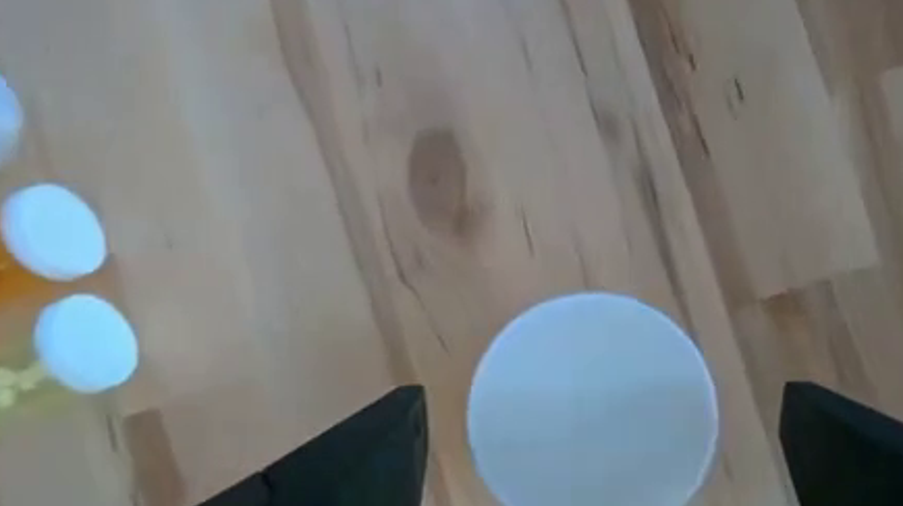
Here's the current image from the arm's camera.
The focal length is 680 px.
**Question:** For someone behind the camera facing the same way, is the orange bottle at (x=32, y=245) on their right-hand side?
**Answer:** no

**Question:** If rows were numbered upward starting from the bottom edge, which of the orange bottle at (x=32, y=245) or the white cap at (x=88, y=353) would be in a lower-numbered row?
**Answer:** the white cap

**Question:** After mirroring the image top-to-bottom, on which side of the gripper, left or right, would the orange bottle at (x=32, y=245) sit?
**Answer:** left

